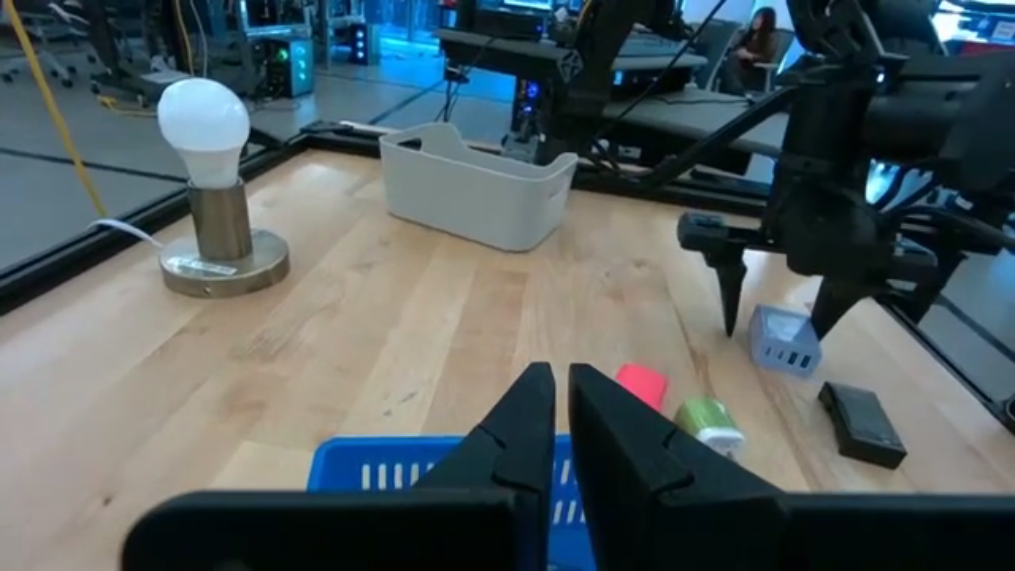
With pixel columns counted from the left edge, is the centre column minus the white bulb's column negative or positive?
Answer:
positive
After a quarter turn clockwise of the image, which of the white bulb or the light blue block at (784, 338) lies closer to the right edge?
Answer:
the white bulb
If the image were flipped top-to-bottom, would the white bulb lie to the right or left of the light blue block at (784, 338)?
Answer:
left
Suppose the image is mirrored top-to-bottom; is the light blue block at (784, 338) then positioned lower in it than the white bulb?
Answer:
no
Turning the photo upside down by flipping it top to bottom, on which side would the light blue block at (784, 338) appear, right or left?
Answer:
right
